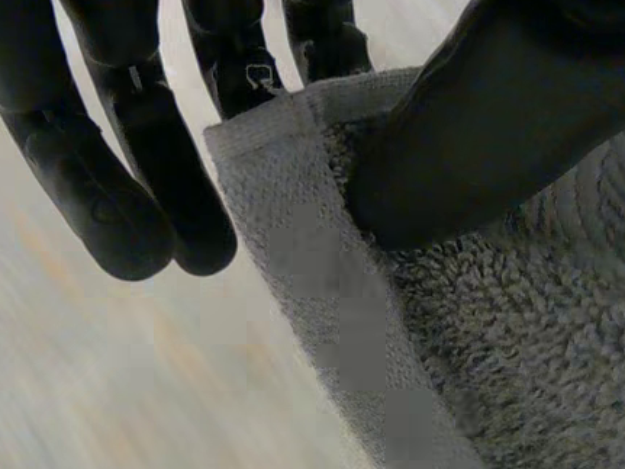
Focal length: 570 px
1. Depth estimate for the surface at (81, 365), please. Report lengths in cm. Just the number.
50.2
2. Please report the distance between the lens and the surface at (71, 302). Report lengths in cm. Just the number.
51.9
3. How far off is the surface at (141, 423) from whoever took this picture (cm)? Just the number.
48.3
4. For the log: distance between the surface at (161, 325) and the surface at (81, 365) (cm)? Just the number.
8.1
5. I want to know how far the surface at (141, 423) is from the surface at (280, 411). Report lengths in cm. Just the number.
12.3
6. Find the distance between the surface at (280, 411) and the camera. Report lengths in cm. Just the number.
48.3
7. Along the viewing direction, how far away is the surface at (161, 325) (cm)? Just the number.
50.9
